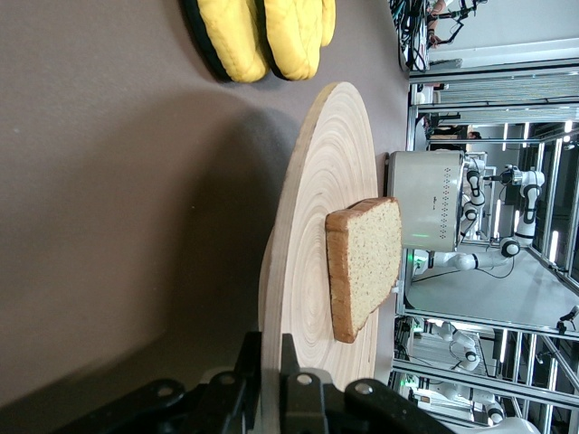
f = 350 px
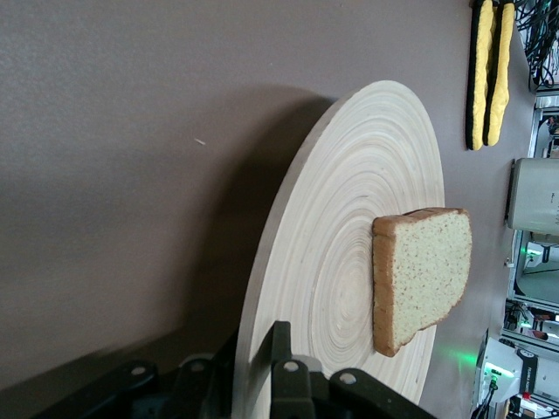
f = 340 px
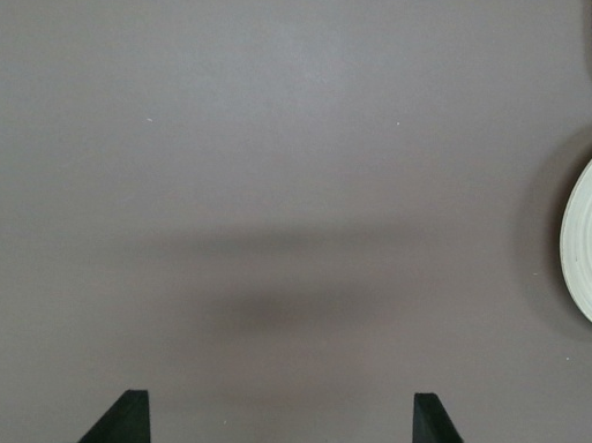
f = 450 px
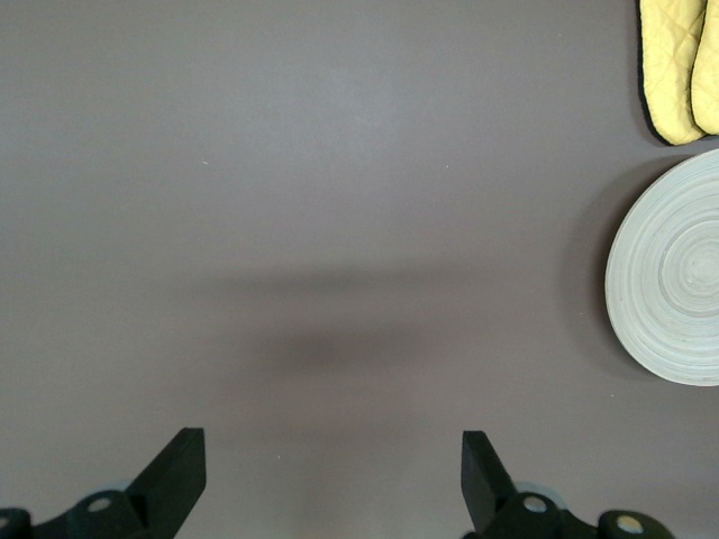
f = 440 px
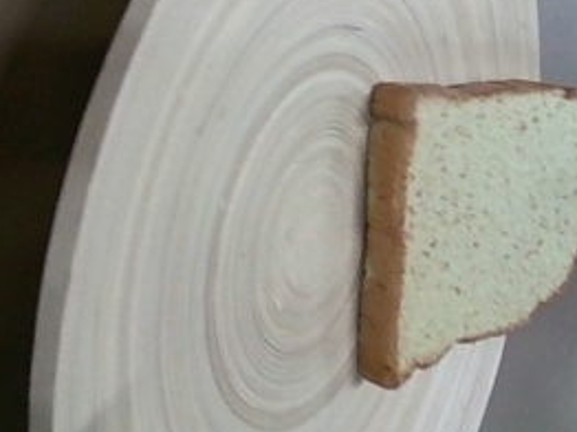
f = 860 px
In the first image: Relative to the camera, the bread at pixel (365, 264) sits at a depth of 25.6cm.
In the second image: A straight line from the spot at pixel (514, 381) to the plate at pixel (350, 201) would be 117.3cm long.
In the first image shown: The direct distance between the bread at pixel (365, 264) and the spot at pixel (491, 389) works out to 142.8cm.
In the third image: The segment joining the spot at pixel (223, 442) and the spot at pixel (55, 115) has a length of 44.9cm.
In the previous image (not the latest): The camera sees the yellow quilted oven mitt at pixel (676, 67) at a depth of 48.7cm.
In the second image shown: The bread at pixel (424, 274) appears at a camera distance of 29.6cm.
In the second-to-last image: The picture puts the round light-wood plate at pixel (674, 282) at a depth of 54.3cm.
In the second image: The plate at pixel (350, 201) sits 22.5cm from the camera.
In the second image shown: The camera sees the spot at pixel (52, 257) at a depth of 10.9cm.
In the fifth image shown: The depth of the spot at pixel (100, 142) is 15.7cm.
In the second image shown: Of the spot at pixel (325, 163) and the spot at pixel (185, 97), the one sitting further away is the spot at pixel (325, 163).
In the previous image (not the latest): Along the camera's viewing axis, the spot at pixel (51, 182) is 49.4cm out.
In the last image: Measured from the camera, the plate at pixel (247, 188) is 25.7cm away.
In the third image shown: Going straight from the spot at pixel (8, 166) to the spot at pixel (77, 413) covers 31.6cm.
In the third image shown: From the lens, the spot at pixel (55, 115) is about 50.7cm away.
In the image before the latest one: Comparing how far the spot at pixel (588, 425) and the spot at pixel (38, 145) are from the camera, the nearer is the spot at pixel (38, 145).
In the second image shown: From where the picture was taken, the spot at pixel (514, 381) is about 103.1cm away.
